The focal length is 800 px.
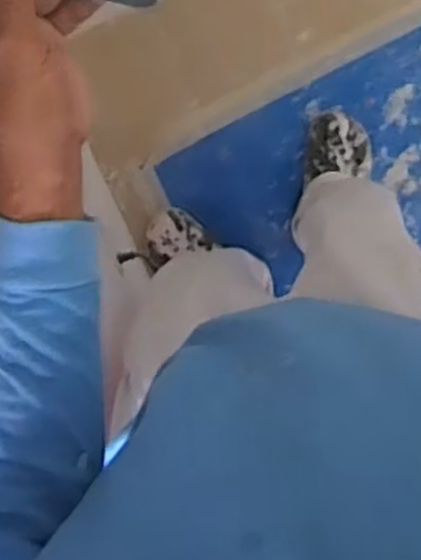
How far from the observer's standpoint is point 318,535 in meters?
0.305

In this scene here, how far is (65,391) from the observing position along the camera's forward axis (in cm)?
43.1

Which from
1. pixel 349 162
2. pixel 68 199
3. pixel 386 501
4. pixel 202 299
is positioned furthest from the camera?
pixel 349 162

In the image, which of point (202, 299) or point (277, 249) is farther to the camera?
point (277, 249)

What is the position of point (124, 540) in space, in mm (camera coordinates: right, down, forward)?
(-36, 106, 344)

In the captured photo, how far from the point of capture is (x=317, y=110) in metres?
1.453

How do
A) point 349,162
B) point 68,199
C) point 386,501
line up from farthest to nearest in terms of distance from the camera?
point 349,162, point 68,199, point 386,501

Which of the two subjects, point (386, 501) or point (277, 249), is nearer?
point (386, 501)

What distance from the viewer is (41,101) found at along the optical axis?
360mm

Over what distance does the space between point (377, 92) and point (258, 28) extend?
0.253m

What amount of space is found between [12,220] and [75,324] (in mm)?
67

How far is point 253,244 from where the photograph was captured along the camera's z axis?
1.535 meters

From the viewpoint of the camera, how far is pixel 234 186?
4.979 feet

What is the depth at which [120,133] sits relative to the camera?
147.1 cm

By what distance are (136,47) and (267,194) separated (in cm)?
37.2

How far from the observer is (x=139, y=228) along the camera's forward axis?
4.969ft

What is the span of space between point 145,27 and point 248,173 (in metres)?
0.336

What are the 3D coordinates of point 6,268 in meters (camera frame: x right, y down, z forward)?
(-0.103, -0.006, 0.402)

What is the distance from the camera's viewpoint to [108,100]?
1.444m

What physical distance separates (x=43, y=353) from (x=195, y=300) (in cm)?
40.1

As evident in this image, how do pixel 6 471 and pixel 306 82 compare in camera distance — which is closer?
pixel 6 471

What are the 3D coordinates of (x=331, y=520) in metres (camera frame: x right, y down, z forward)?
(0.044, 0.087, 0.311)

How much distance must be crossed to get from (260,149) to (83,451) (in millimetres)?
1118
